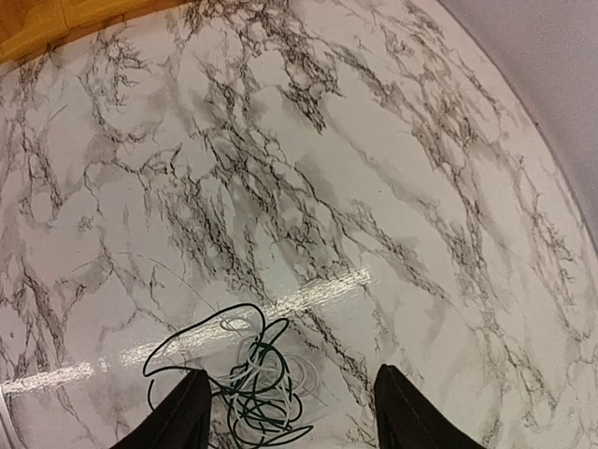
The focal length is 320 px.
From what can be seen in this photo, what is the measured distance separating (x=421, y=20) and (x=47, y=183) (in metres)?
0.530

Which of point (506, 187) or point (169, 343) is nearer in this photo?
point (169, 343)

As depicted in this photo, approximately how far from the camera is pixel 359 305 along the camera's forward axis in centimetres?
25.4

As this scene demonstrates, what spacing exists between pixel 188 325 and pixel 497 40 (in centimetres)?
55.7

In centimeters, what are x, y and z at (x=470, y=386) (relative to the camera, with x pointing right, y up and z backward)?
(16.4, -15.1, -23.9)

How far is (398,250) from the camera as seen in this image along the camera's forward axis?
0.273 meters

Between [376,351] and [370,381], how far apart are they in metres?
0.025

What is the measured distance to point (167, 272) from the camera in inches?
9.70

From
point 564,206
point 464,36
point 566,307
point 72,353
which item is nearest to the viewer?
point 72,353

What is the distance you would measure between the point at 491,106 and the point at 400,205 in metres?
0.220

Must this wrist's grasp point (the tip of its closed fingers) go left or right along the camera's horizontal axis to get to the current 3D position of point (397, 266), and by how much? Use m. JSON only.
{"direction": "right", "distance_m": 0.091}

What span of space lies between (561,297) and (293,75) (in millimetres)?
398

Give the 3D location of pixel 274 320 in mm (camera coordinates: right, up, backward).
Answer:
(-13, -76, -244)

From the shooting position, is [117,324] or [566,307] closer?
[117,324]

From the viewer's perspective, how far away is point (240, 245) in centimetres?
26.0

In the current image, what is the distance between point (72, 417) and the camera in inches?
7.70

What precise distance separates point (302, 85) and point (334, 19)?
139mm

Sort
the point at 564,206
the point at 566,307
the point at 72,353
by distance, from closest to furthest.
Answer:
the point at 72,353
the point at 566,307
the point at 564,206

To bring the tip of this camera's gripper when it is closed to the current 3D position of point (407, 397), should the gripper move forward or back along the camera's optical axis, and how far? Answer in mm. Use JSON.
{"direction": "back", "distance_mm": 22}

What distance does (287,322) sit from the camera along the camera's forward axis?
245mm

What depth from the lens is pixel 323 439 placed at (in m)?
0.217

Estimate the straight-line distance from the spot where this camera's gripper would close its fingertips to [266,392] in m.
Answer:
0.155

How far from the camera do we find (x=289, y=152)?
0.291 m

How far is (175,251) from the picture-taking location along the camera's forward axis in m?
0.252

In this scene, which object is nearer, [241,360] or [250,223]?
[241,360]

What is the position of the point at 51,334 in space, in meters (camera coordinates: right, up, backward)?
(-0.209, -0.097, -0.216)

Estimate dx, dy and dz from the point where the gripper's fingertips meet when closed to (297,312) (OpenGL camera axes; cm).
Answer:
(0.4, -1.9, -15.4)
